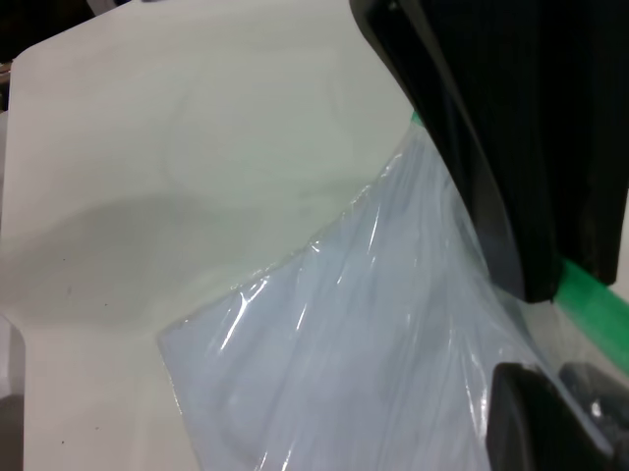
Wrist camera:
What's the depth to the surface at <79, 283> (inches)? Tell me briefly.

The distance from the camera to the surface at <79, 283> is 17.2in.

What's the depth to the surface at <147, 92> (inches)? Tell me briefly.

The distance from the camera to the surface at <147, 92> is 22.2in.

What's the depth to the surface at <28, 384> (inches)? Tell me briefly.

The distance from the camera to the surface at <28, 384> is 15.5in.

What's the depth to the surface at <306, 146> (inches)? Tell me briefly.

The distance from the camera to the surface at <306, 146> is 17.7in.

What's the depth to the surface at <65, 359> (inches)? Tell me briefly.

The distance from the camera to the surface at <65, 359> is 15.7in.

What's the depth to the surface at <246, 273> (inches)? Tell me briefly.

The distance from the camera to the surface at <246, 273> is 15.6in.

